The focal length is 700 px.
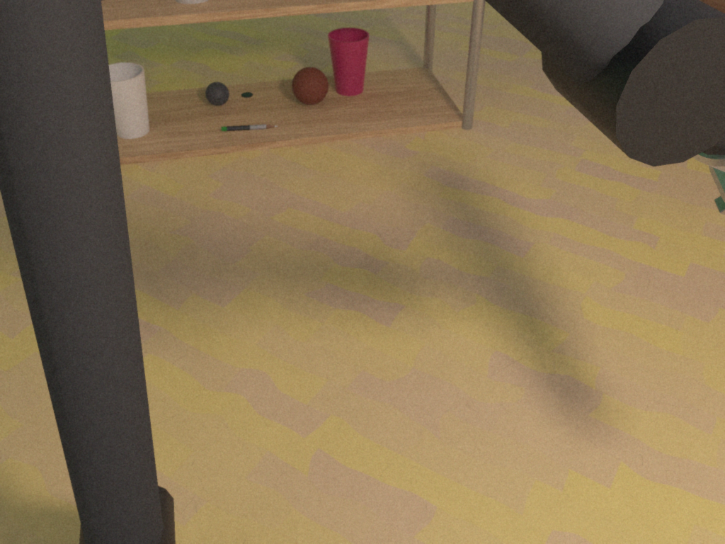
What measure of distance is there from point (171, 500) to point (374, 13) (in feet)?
4.72

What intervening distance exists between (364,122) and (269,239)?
35.6 centimetres

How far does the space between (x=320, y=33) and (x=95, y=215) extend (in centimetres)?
140.0

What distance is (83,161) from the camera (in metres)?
0.28

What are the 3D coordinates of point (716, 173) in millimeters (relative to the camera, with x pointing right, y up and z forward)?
(208, 58, 410)

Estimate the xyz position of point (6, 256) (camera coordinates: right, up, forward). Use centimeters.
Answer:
(-48.6, 2.2, 95.1)

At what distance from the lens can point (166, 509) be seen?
0.49 meters

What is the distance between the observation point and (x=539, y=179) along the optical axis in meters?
1.10

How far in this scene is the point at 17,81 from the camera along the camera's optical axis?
0.25 metres

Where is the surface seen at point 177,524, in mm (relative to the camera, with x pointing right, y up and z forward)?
(-169, -231, 637)

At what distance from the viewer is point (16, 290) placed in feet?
2.93

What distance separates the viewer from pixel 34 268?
0.30 meters

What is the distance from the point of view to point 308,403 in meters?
0.75

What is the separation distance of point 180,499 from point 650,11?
0.57m

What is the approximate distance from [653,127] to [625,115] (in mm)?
17

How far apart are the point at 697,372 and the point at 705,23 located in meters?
0.61

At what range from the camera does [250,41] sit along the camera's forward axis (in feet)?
5.12

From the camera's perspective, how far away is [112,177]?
0.30m

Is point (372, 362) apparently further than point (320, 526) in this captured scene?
Yes

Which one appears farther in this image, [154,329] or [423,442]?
[154,329]

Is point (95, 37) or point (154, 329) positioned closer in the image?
point (95, 37)

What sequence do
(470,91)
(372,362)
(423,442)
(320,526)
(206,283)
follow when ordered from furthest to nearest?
(470,91) > (206,283) > (372,362) > (423,442) > (320,526)

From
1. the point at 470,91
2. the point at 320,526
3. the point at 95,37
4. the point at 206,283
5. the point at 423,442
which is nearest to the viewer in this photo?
the point at 95,37
